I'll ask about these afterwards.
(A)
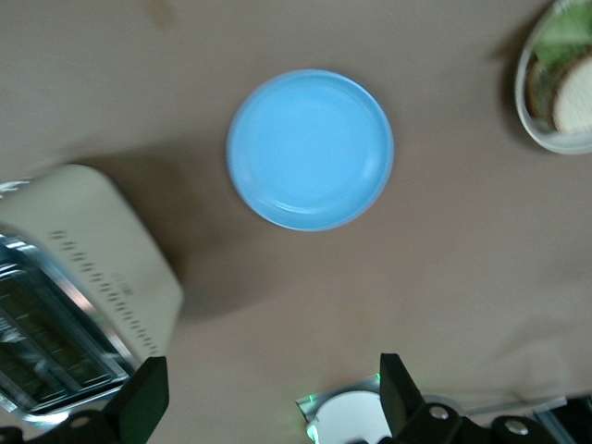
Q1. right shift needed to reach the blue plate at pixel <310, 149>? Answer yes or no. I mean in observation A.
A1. Yes

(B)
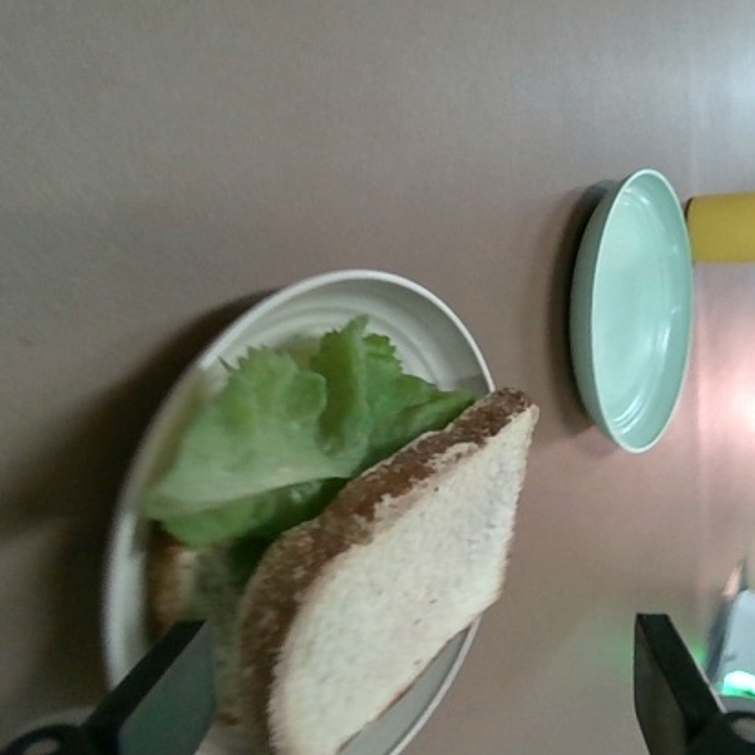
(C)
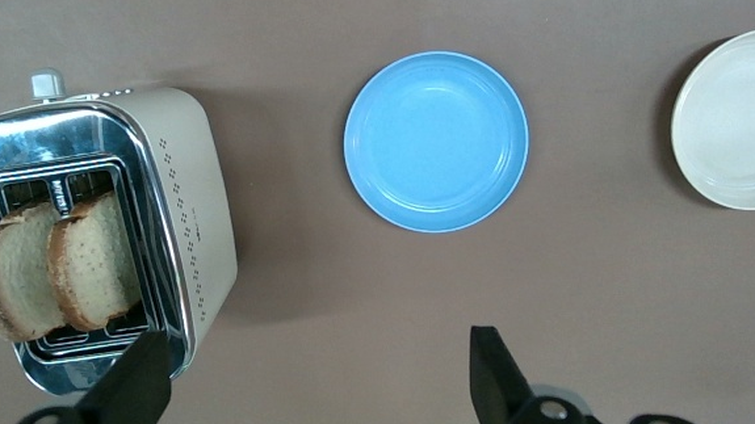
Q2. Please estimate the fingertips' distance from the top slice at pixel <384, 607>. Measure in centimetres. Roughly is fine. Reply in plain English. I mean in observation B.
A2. Distance from the fingertips to the top slice at pixel <384, 607>: 8 cm.

